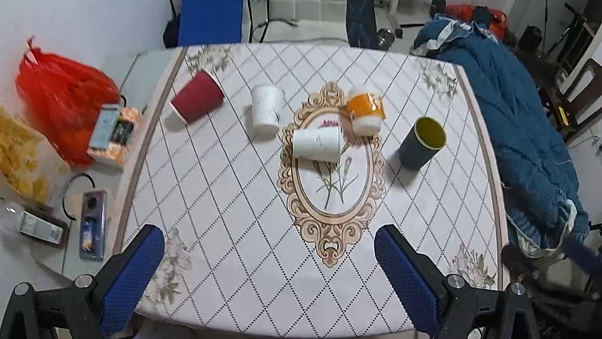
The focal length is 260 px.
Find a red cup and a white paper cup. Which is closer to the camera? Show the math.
Red cup: at (197, 101), depth: about 54.3 cm
White paper cup: at (315, 143), depth: about 46.8 cm
Comparison: 46.8 < 54.3
Answer: white paper cup
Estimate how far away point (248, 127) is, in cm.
56.5
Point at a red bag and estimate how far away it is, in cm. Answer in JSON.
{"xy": [60, 100], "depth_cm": 45.4}
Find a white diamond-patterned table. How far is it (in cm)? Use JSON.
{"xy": [223, 201], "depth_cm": 48.9}
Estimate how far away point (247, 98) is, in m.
0.604
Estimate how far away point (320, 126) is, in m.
0.555
